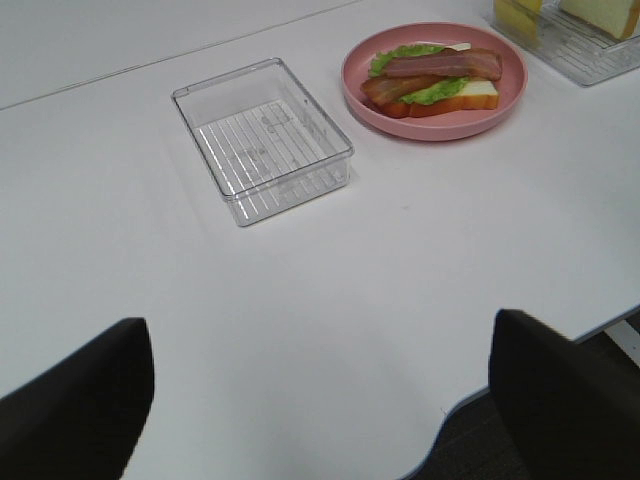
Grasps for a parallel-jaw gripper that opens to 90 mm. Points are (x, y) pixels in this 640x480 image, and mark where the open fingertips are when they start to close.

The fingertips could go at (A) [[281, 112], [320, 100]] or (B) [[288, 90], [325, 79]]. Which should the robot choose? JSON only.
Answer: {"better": "A", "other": "off_balance"}

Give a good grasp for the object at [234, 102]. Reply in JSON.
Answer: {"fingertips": [[289, 122], [325, 107]]}

